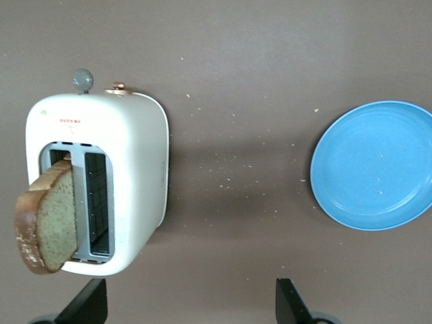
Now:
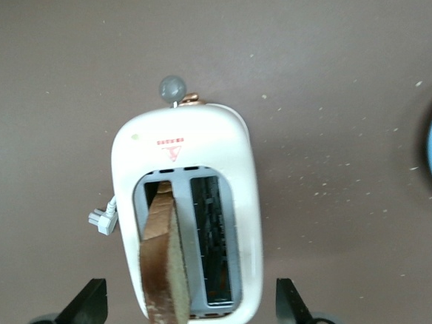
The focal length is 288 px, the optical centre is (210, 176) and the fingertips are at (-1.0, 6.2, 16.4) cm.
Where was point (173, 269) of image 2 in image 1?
[49, 216]
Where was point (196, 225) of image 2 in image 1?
[87, 190]
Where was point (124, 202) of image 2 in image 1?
[32, 161]
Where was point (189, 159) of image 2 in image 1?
[82, 137]
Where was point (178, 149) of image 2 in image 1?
[75, 128]
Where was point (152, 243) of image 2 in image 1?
[31, 193]
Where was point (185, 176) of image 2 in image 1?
[81, 150]
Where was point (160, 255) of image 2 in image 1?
[33, 203]
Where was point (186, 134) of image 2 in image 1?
[82, 118]
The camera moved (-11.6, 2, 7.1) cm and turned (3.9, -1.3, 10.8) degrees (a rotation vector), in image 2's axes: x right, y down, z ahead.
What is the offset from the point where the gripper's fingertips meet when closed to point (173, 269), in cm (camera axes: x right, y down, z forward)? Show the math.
Same point in image 1: (49, 216)
Lens distortion: small
With the camera's turn undone = (49, 216) rotated by (-3.9, 1.3, -10.8) degrees = (67, 265)
Shift in x = 67 - 173 = -106 px
Pixels from centre = 67 - 210 = -143 px
Depth = (focal length × move right - pixels from centre × move ahead) / shift = (288 × (-11.6) - (-143) × 7.1) / (-106) = (-3340.8 - (-1015.3)) / (-106) = -2325.5 / (-106) = 21.9 cm
Right of the camera ≈ -2.9 cm
Down from the camera ≈ 7.2 cm
From the fingertips = (right, down, depth) - fingertips = (-2.9, 7.2, 21.9) - (-1.0, 6.2, 16.4) = (-1.9, 1.0, 5.5) cm
If I closed now, would that point be between the fingertips? no
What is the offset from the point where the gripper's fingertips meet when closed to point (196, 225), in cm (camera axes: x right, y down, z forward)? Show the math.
Same point in image 1: (87, 190)
Lens distortion: small
With the camera's turn undone = (87, 190) rotated by (-3.9, 1.3, -10.8) degrees = (100, 232)
Shift in x = 100 - 196 = -96 px
Pixels from centre = 100 - 210 = -110 px
Depth = (focal length × move right - pixels from centre × move ahead) / shift = (288 × (-11.6) - (-110) × 7.1) / (-96) = (-3340.8 - (-781)) / (-96) = -2559.8 / (-96) = 26.7 cm
Right of the camera = (x - centre x) × depth / focal length = (196 - 210) × 26.7 / 288 = -1.3 cm
Down from the camera = (y - centre y) × depth / focal length = (225 - 176) × 26.7 / 288 = 4.5 cm
From the fingertips = (right, down, depth) - fingertips = (-1.3, 4.5, 26.7) - (-1.0, 6.2, 16.4) = (-0.3, -1.7, 10.3) cm
If I closed now, would that point be between the fingertips? no
